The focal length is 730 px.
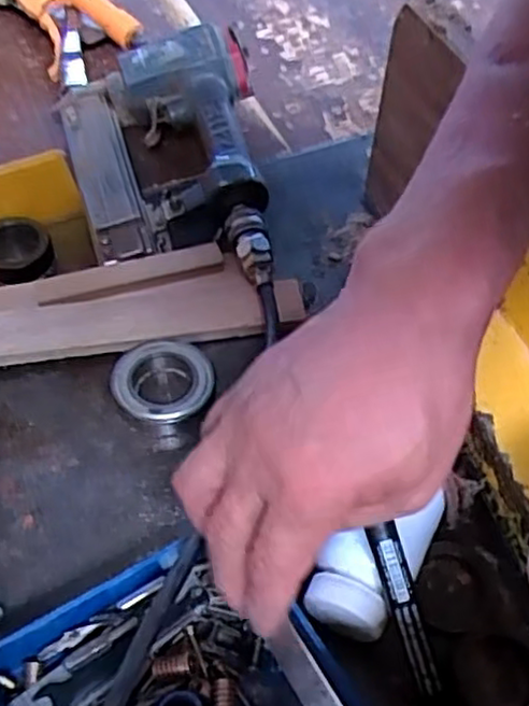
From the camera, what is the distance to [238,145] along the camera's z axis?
50.9cm

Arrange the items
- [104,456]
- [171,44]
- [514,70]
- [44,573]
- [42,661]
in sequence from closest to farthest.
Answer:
[514,70], [42,661], [44,573], [104,456], [171,44]

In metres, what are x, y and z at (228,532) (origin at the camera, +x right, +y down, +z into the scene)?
(-0.015, 0.072, 0.288)

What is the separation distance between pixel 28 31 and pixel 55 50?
39 millimetres

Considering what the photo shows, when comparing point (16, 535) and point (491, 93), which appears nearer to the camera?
point (491, 93)

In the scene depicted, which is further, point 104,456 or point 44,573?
point 104,456

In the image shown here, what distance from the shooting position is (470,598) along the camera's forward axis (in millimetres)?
368

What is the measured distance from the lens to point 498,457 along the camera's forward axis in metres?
0.37

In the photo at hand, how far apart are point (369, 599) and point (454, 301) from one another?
0.470 ft

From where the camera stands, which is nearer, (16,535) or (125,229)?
(16,535)

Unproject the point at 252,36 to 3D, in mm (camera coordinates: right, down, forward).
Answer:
(-11, -264, 660)

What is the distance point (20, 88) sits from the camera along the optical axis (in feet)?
1.94

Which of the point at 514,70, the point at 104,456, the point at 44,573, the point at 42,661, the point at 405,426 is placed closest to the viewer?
the point at 405,426

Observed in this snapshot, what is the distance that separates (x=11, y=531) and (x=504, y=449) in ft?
0.86

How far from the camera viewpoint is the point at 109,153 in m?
0.52

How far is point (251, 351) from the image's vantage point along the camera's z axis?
46.8 cm

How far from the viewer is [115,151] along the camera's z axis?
1.700ft

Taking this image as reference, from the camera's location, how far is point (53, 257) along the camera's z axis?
496 millimetres

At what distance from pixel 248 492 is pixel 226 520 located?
0.02 metres

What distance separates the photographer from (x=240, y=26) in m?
0.66

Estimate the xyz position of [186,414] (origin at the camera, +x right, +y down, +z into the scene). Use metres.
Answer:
(-0.045, 0.036, 0.418)

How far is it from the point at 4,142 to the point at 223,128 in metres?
0.17

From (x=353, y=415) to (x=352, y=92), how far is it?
1.408 ft
